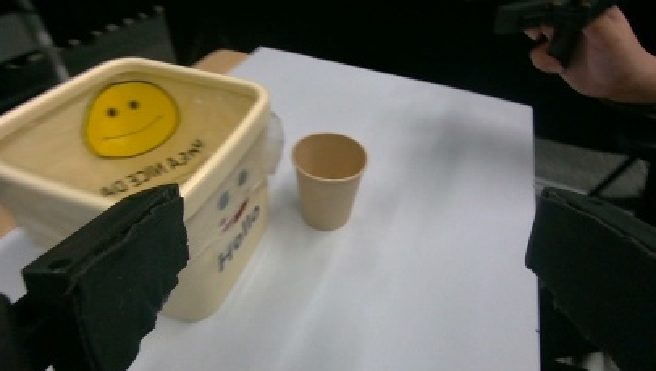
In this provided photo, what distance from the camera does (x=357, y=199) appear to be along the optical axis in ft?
1.338

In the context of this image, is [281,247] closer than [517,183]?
Yes

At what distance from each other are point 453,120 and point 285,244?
33.6cm

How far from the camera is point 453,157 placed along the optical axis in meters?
0.472

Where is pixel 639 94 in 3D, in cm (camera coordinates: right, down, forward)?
(32.4, -9.5, 36.8)

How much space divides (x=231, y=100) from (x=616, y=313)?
11.50 inches

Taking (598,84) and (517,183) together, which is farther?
(517,183)

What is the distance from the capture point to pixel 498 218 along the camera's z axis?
0.397 meters

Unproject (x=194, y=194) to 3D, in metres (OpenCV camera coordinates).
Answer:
(-0.079, 0.005, 0.206)

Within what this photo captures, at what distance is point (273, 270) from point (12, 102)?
6.469 feet

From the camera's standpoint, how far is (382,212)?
0.394m

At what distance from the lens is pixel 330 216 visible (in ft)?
1.161

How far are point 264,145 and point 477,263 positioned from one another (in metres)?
0.239

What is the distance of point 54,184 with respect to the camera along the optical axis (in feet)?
0.649

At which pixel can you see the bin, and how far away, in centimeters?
(128,171), 34.2 centimeters

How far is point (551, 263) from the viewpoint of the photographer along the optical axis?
8.3cm

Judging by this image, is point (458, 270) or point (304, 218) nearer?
point (458, 270)

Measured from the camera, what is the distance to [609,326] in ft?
0.229
